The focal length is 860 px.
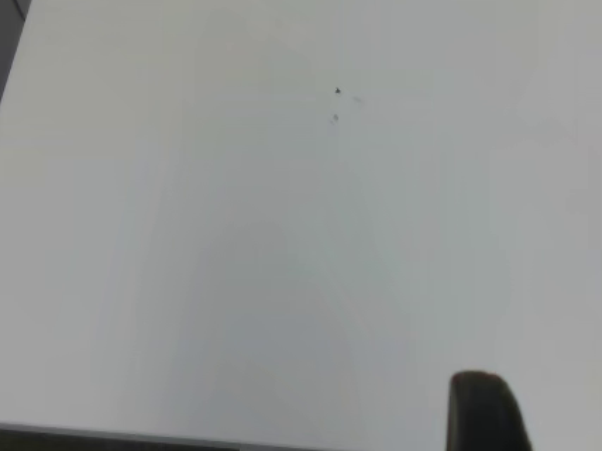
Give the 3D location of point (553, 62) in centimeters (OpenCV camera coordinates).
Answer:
(16.7, -10.8, 57.1)

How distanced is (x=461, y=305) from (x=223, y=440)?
0.154 m

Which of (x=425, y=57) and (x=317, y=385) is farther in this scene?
(x=425, y=57)

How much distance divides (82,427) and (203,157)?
179mm

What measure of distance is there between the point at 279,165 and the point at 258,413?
6.21 inches

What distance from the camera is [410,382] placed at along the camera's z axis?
47.4 cm

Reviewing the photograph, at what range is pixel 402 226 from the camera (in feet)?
1.701

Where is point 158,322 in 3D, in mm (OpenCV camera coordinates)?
(-81, 55, 495)

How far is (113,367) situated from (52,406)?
0.037 meters

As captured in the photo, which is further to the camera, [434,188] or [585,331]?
[434,188]

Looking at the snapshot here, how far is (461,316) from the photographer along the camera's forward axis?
49.1 centimetres

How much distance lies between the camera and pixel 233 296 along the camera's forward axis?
0.501 m

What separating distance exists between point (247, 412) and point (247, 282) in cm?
7.7

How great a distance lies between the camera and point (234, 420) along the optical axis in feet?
1.535

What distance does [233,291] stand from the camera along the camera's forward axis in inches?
19.78

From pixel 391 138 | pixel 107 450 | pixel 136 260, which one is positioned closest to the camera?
pixel 136 260

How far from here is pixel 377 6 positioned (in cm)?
59.7

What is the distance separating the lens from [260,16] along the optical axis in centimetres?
59.5

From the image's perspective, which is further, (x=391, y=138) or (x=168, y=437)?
(x=391, y=138)

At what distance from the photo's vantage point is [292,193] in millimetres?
531

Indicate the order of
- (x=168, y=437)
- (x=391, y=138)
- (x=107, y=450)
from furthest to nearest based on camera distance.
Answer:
(x=107, y=450) > (x=391, y=138) > (x=168, y=437)

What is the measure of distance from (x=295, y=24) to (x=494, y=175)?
0.173 meters

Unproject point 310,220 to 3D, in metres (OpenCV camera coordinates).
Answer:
(0.006, -0.003, 0.522)
